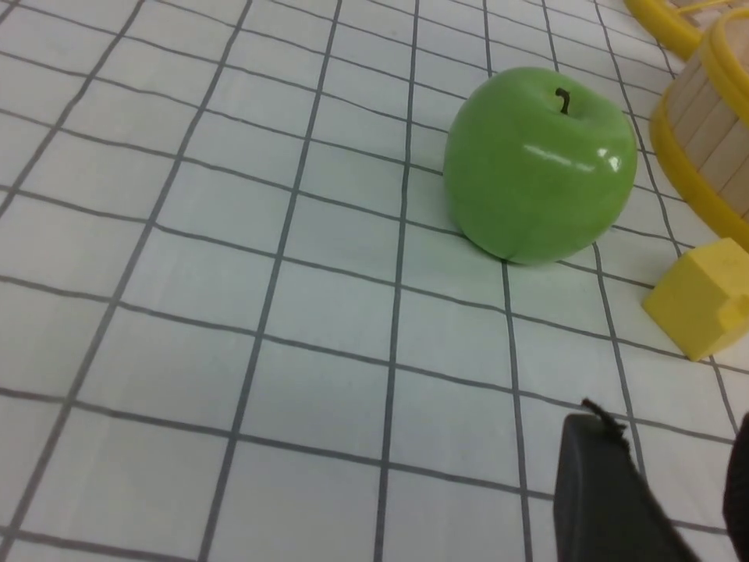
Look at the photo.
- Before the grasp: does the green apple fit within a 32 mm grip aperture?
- no
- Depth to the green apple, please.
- ~263 mm
